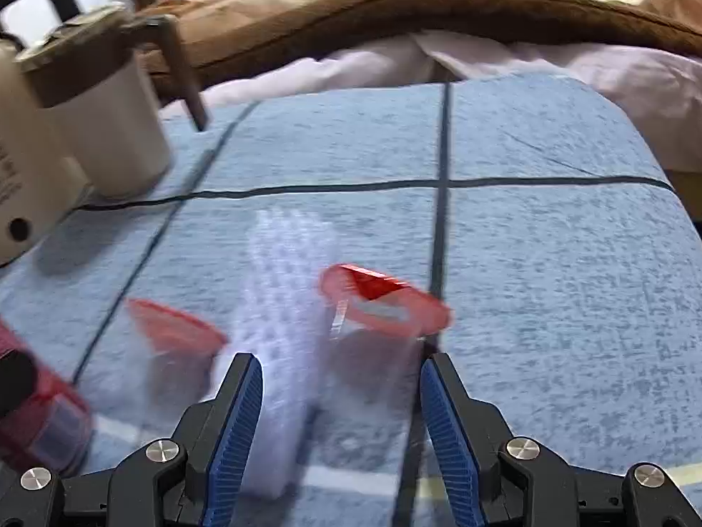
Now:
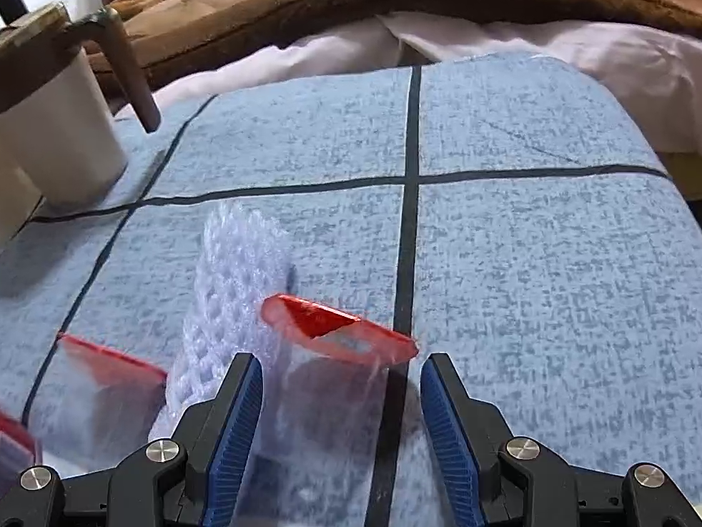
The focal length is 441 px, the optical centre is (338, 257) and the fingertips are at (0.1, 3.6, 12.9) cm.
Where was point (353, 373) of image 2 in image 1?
[390, 343]
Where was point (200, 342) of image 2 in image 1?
[247, 324]
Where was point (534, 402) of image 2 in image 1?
[546, 370]
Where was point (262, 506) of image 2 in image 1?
[310, 454]
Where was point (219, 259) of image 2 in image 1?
[267, 247]
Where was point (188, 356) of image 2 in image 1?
[236, 336]
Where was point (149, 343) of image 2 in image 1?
[204, 316]
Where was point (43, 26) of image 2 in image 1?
[105, 27]
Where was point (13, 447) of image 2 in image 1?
[67, 409]
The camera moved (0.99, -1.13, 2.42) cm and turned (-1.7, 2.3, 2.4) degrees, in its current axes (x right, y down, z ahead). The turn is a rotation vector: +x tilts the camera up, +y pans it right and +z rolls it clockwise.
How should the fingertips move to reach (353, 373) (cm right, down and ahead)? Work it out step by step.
Same point in image 1: (390, 343)
Lens distortion: small
With the camera's turn undone = (390, 343) rotated by (1.7, -2.3, -2.4) degrees = (375, 327)
Shift in y = 327 - 373 = -46 px
Pixels from centre = 327 - 257 = 70 px
Depth = (focal length * move down - pixels from centre * move ahead) / shift = (441 * (-1.13) - 70 * 2.42) / (-46) = (-498.33 - 169.4) / (-46) = -667.73 / (-46) = 14.5 cm
Right of the camera = (x - centre x) * depth / focal length = (353 - 338) * 14.5 / 441 = 0.5 cm
Down from the camera = (y - centre y) * depth / focal length = (373 - 257) * 14.5 / 441 = 3.8 cm
From the fingertips = (right, down, depth) - fingertips = (0.5, 3.8, 14.5) - (0.1, 3.6, 12.9) = (0.4, 0.2, 1.6) cm
Between the fingers? maybe
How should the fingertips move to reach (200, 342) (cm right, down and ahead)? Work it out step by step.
Same point in image 1: (247, 324)
Lens distortion: too large to triangulate
Estimated depth ≈ 12.7 cm
Right of the camera ≈ -4.2 cm
Down from the camera ≈ 2.6 cm
From the fingertips = (right, down, depth) - fingertips = (-4.2, 2.6, 12.7) - (0.1, 3.6, 12.9) = (-4.3, -1.0, -0.2) cm
Between the fingers? maybe
